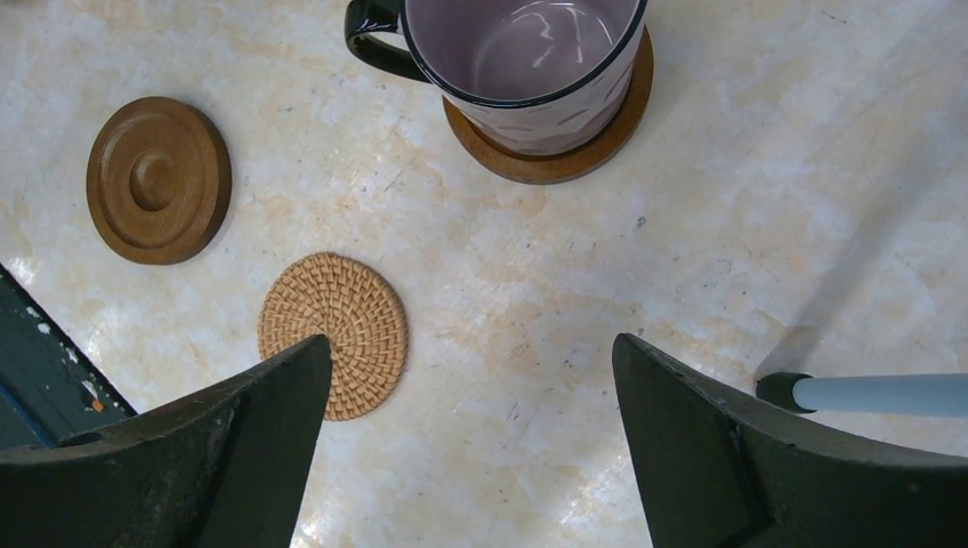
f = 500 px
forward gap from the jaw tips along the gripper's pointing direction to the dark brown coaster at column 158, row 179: 17.8 cm
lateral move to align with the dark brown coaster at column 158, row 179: 21.1 cm to the left
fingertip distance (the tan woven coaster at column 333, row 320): 16.6 cm
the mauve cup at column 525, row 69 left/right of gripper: right
